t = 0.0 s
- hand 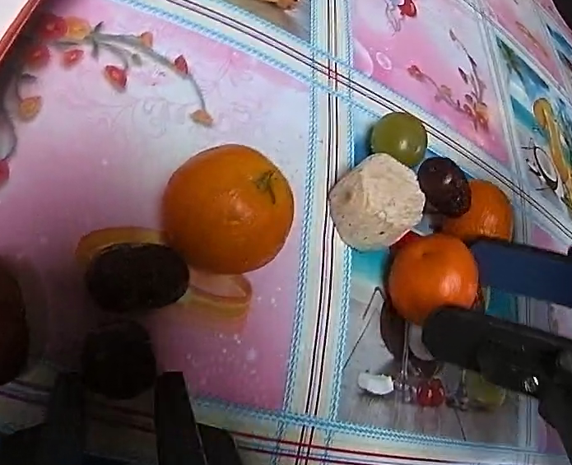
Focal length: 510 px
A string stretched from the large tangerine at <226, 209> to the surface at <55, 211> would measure two inches.
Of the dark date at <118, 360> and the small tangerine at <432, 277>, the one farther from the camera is the small tangerine.
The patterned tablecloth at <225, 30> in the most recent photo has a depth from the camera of seven inches.
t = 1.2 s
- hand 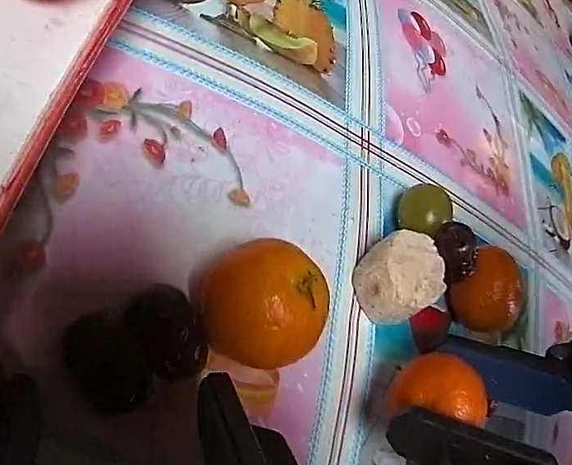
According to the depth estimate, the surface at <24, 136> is five inches from the camera.
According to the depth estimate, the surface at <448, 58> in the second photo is twelve inches from the camera.
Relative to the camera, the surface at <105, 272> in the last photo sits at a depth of five inches.
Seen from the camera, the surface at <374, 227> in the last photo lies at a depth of eight inches.
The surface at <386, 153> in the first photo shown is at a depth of seven inches.
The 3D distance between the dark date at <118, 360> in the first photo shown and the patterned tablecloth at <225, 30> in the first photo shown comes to five inches.
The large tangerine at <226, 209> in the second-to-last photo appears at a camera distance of five inches.
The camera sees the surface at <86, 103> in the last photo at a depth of six inches.
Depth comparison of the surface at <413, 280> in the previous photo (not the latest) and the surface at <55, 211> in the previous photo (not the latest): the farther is the surface at <413, 280> in the previous photo (not the latest).
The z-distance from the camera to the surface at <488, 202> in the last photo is ten inches.
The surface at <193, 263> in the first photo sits five inches from the camera.
